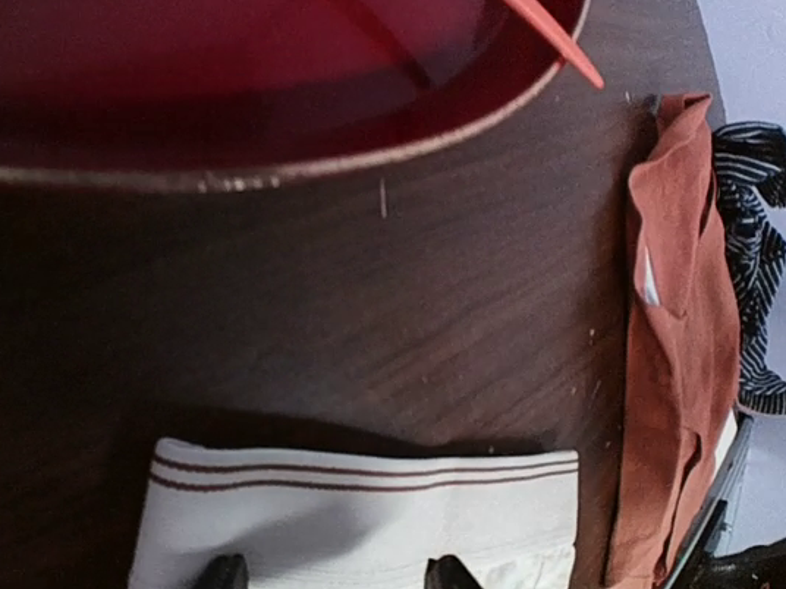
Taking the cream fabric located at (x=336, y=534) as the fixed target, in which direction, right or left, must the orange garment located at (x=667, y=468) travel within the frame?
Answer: left
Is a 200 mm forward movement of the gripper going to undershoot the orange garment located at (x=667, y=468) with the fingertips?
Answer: no
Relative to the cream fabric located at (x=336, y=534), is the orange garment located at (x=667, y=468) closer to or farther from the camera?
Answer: farther
